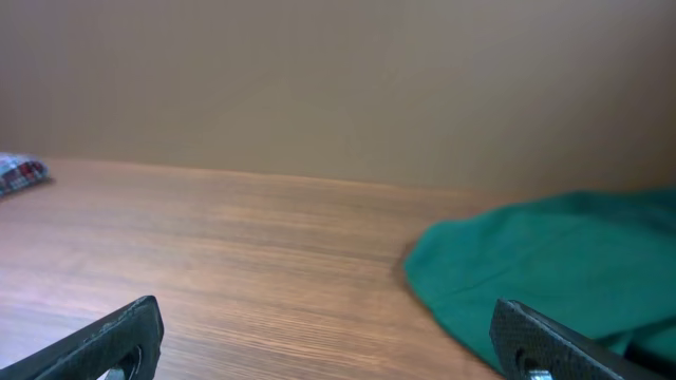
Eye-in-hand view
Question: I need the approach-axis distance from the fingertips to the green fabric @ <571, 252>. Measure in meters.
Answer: approximately 0.216 meters

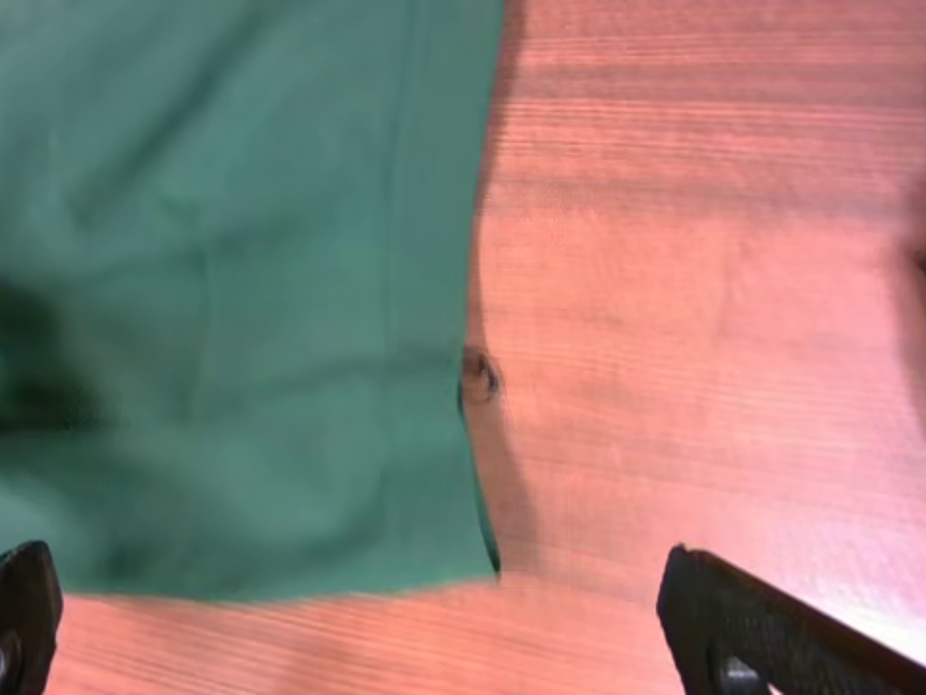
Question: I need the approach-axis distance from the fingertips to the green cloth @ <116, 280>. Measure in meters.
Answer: approximately 0.277 meters

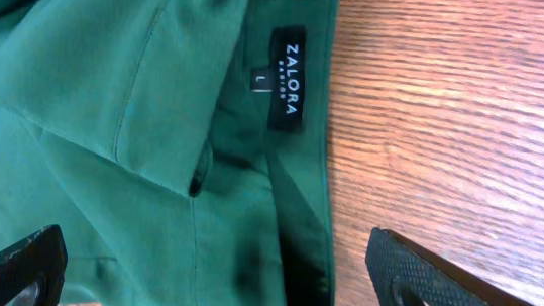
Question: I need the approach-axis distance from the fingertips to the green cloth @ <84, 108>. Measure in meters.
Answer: approximately 0.054 meters

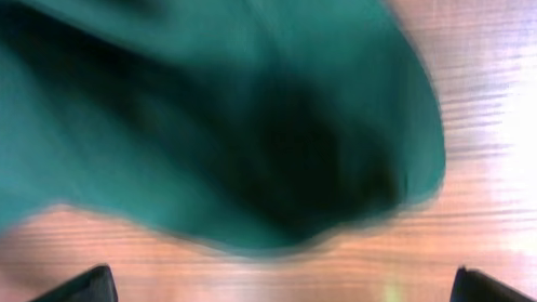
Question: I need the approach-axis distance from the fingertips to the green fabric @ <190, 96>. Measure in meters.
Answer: approximately 0.100 meters

